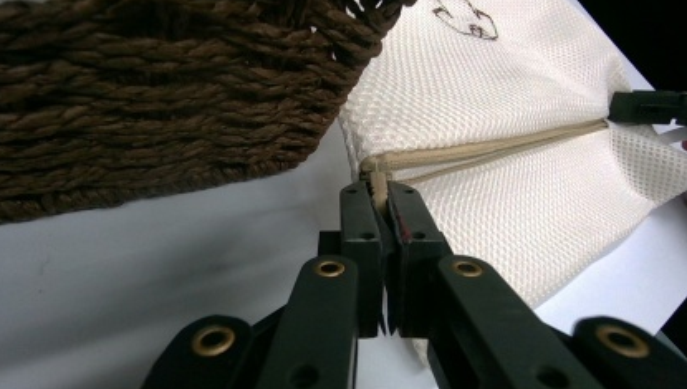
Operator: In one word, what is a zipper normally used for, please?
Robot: Fastening
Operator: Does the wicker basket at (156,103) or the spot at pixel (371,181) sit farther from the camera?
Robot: My answer is the spot at pixel (371,181).
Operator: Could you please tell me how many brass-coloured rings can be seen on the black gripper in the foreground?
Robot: Four brass-coloured rings
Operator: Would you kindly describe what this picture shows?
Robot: A black robotic gripper holds the end of a tan zipper on a white mesh bag, next to a brown woven basket on a pale surface.
